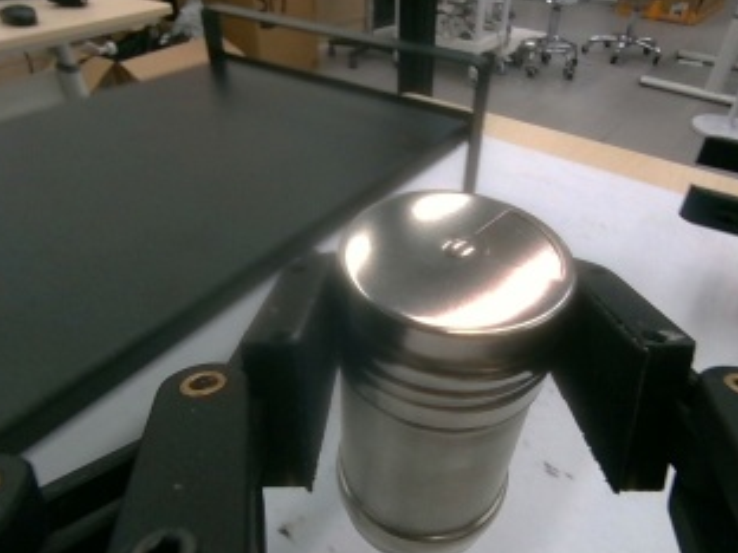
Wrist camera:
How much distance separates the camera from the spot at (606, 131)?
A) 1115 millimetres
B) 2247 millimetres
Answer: B)
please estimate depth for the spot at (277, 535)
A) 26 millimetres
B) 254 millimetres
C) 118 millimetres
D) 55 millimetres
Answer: B)
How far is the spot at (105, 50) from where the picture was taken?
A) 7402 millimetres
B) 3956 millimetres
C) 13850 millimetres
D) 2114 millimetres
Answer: D)
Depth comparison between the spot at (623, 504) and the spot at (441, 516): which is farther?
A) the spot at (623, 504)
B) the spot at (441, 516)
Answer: A)
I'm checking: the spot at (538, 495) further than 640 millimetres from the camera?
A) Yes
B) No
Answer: B)
